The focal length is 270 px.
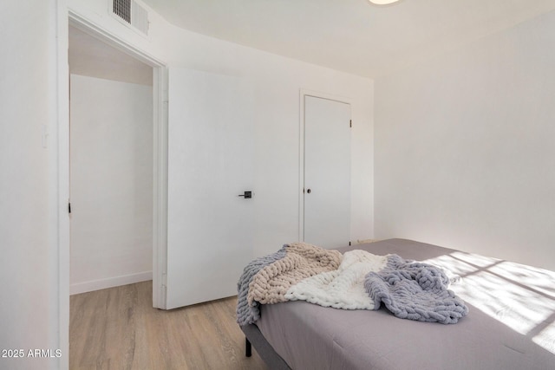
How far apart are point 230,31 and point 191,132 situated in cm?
101

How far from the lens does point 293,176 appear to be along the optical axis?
3043 mm

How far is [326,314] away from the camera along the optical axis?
1046 millimetres

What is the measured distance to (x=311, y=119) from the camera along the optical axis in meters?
3.17

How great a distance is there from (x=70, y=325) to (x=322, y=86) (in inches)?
132

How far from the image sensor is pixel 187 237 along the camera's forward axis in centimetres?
232

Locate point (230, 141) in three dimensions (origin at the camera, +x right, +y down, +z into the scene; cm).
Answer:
(-44, -40, 249)

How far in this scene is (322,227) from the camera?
10.7 feet

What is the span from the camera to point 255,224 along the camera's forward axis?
2.80m

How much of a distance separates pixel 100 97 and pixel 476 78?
12.3 ft

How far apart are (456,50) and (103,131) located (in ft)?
12.3

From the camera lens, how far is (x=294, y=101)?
3049 millimetres

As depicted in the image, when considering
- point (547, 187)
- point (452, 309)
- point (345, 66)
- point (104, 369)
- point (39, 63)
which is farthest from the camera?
point (345, 66)

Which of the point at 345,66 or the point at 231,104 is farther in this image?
the point at 345,66

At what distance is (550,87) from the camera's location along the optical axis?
2104mm

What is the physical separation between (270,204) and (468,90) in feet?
7.48

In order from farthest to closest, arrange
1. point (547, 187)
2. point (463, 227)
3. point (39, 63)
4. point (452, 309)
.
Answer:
point (463, 227), point (547, 187), point (39, 63), point (452, 309)

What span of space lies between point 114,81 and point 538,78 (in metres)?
3.91

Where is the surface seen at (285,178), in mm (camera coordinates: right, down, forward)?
(92, -68, 2988)

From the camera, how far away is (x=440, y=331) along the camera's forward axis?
0.93m

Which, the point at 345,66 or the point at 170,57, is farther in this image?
the point at 345,66

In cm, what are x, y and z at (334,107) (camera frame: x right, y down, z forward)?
(71, -97, 335)

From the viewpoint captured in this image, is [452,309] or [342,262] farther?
[342,262]
